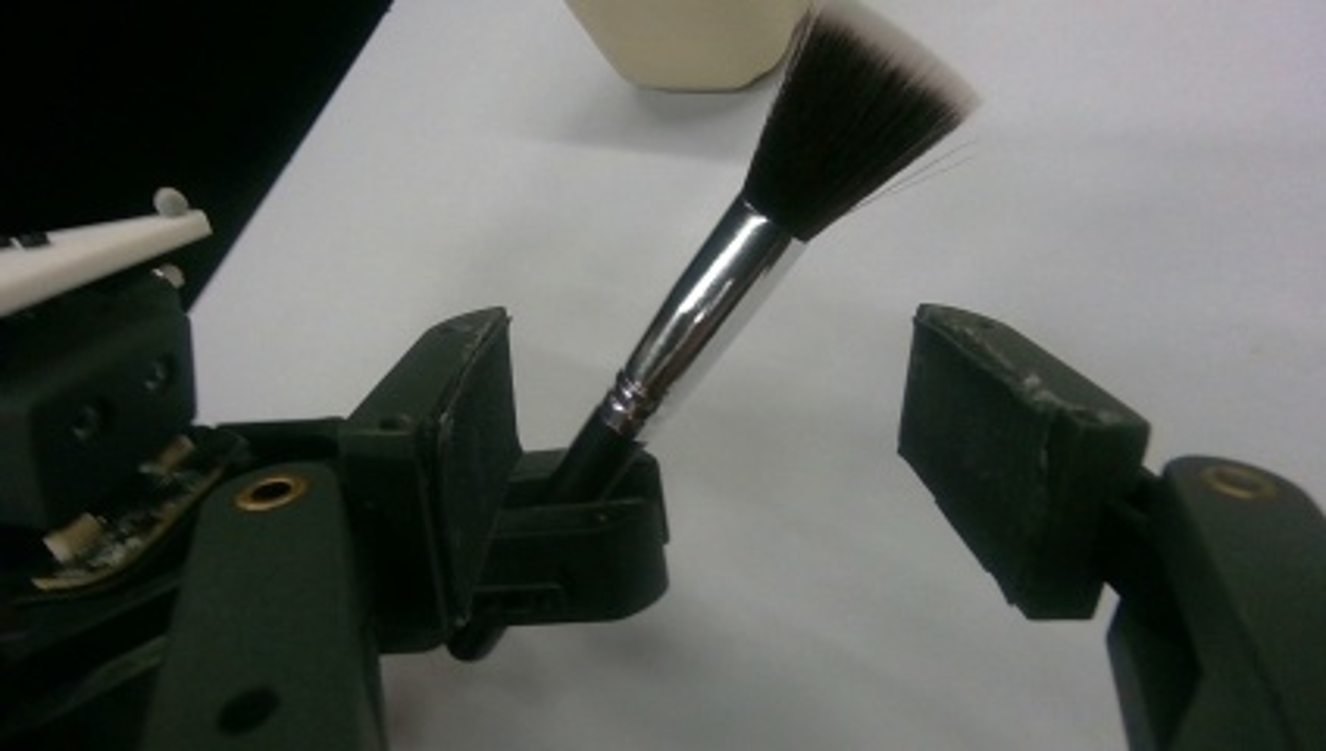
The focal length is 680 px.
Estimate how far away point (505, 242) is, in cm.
30.1
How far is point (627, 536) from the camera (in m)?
0.12
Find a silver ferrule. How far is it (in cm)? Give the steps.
Location: (749, 255)
Opposite edges: (622, 432), (772, 220)
Size in pixels = sqrt((772 - 622)^2 + (432 - 220)^2) = 260 px
Physical size ≈ 4.5 cm
Depth = focal length * physical size / size in pixels = 680 * 4.5 / 260 = 11.8 cm
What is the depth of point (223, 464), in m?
0.15
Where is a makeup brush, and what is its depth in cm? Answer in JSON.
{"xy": [870, 101], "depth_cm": 9.5}
